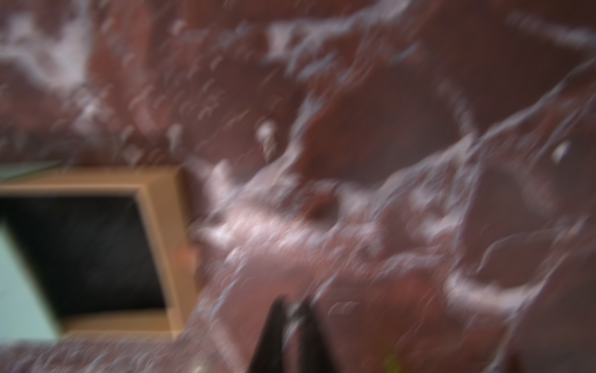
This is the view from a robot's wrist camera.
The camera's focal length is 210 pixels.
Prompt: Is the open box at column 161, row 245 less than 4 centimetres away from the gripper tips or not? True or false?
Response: false

